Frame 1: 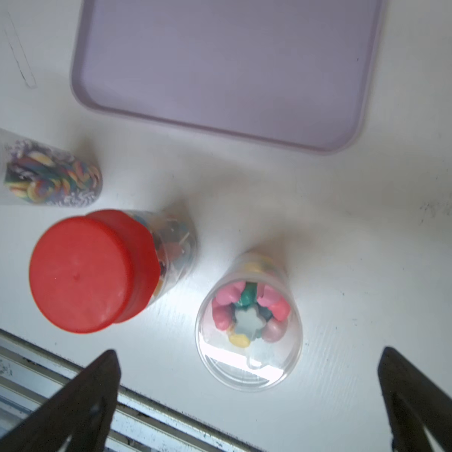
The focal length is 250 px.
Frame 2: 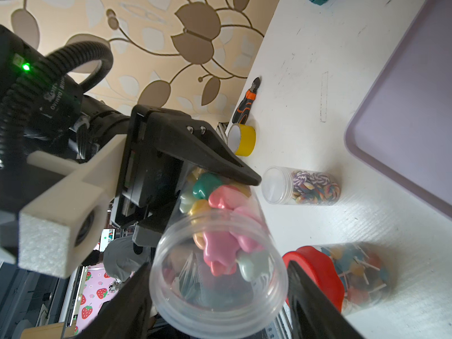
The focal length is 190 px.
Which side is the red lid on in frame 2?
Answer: right
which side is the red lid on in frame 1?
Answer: left
